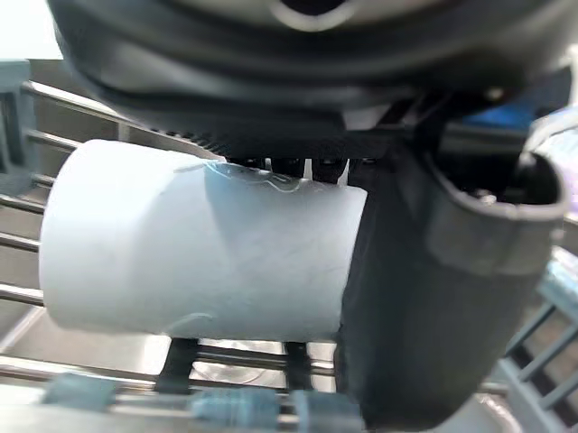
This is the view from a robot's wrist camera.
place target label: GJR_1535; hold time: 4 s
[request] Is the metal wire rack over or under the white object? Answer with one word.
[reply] Under
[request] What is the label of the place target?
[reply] The place target's label is GJR_1535.
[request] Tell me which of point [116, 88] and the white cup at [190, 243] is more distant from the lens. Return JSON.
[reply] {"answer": "white cup at [190, 243]"}
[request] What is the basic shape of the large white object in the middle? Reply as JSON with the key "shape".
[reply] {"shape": "cylinder"}
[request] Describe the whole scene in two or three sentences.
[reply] A white, cup-like object lies on its side on a metal wire rack, with black gripper parts close above and beside it. Grey-blue plastic pieces sit around the edges of the rack. The picture is bright and partly blurred, especially towards the right.
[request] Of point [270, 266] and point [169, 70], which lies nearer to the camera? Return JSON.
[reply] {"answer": "point [169, 70]"}
